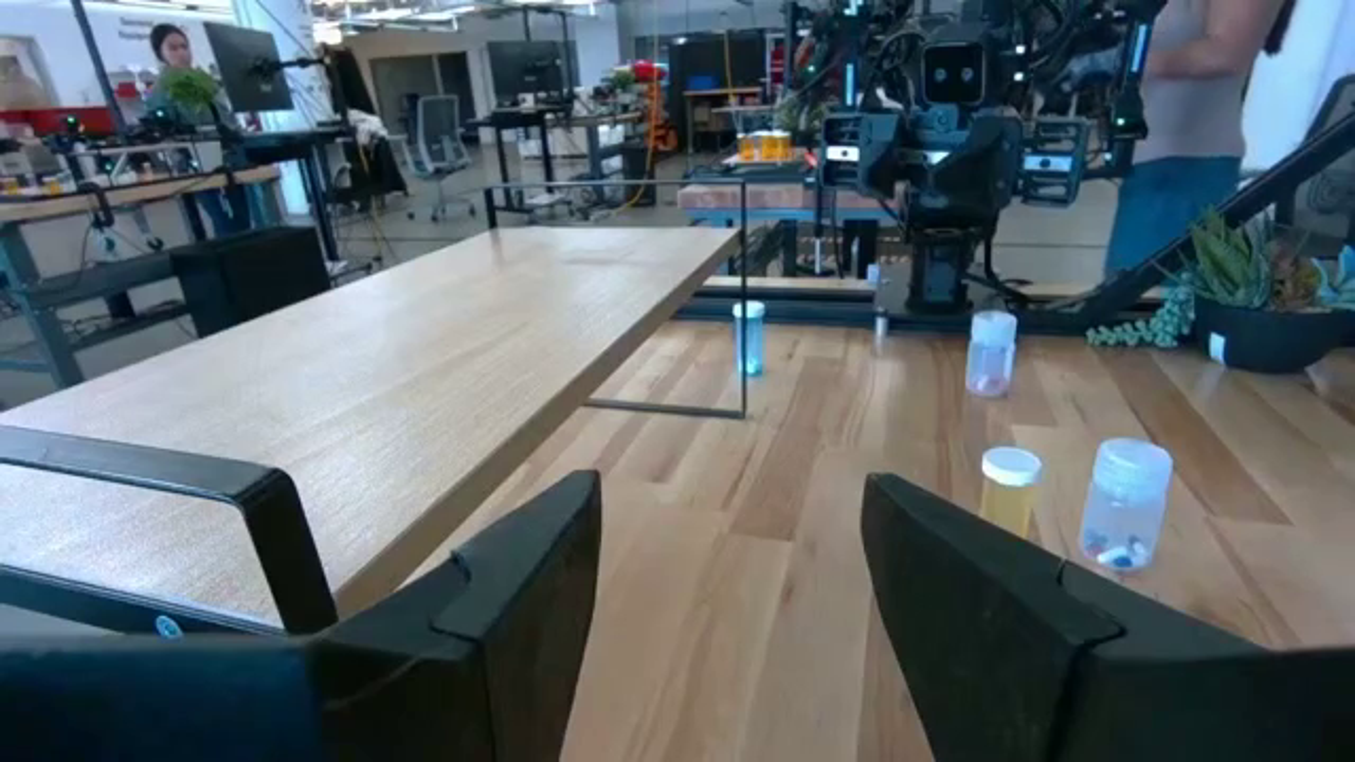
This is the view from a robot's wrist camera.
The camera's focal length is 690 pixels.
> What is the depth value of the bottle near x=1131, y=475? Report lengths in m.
0.331 m.
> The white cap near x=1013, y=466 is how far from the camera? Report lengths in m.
0.337 m.
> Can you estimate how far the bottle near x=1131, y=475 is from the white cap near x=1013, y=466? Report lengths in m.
0.056 m.
